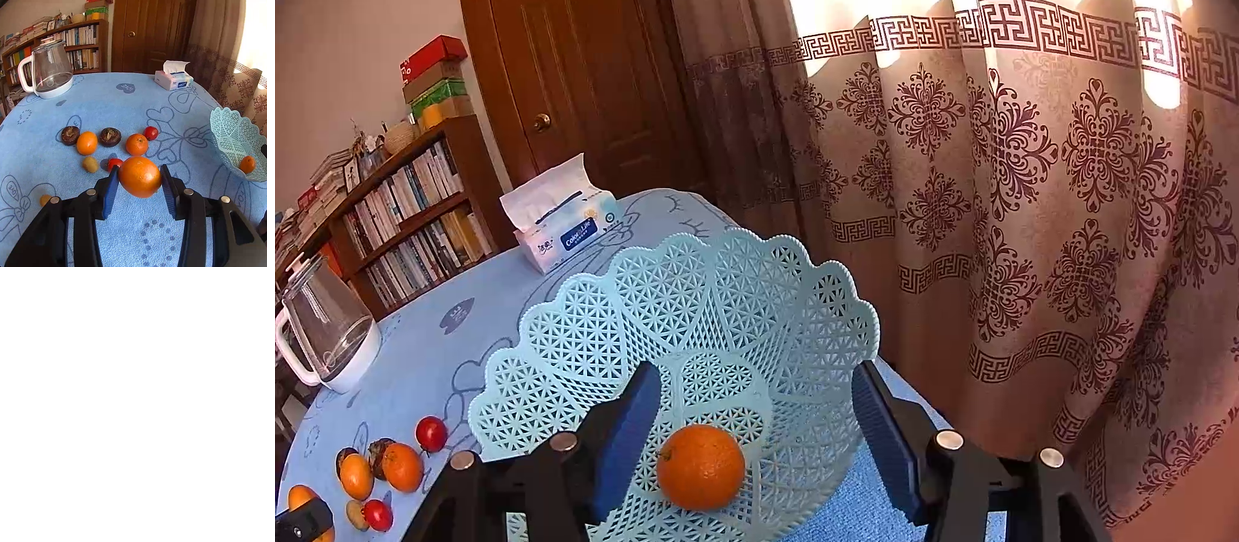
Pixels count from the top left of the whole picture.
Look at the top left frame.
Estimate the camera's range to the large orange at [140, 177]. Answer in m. Depth: 0.097 metres.
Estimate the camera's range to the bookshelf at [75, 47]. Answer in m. Depth: 0.938 metres.
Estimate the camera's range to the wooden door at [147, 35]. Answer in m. Depth: 1.017 metres.
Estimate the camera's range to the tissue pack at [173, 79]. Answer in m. Depth: 0.385 metres.
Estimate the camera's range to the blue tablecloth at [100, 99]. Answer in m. Depth: 0.343 metres.
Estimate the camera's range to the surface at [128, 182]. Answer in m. Depth: 0.099 metres.
